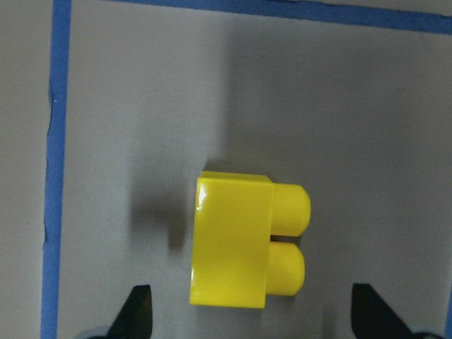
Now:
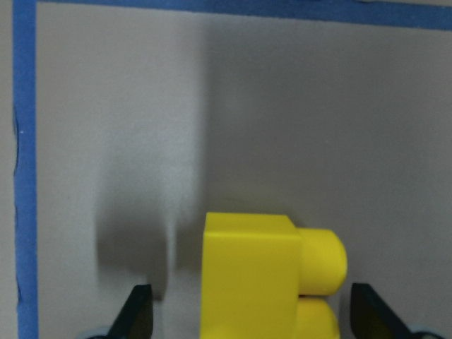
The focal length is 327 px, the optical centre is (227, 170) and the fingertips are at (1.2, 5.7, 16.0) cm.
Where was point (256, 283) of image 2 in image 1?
[237, 220]
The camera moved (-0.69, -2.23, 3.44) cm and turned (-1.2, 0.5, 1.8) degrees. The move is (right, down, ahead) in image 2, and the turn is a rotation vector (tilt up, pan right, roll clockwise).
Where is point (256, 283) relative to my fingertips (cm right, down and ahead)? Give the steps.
In image 1: (237, 220)
Lens distortion: small
Without the rotation = (237, 220) rotated by (1.2, -0.5, -1.8) degrees = (236, 213)
Parallax in y = 213 − 283 = -70 px
Pixels from centre = 213 − 170 = 43 px
Depth = (focal length × move down − pixels from centre × move ahead) / parallax = (327 × (-2.23) − 43 × 3.44) / (-70) = (-729.21 − 147.92) / (-70) = -877.13 / (-70) = 12.5 cm
Right of the camera = (x − centre x) × depth / focal length = (256 − 227) × 12.5 / 327 = 1.1 cm
Down from the camera = (y − centre y) × depth / focal length = (283 − 170) × 12.5 / 327 = 4.3 cm
From the fingertips = (right, down, depth) − fingertips = (1.1, 4.3, 12.5) − (1.2, 5.7, 16.0) = (-0.1, -1.4, -3.5) cm
Between the fingers? no
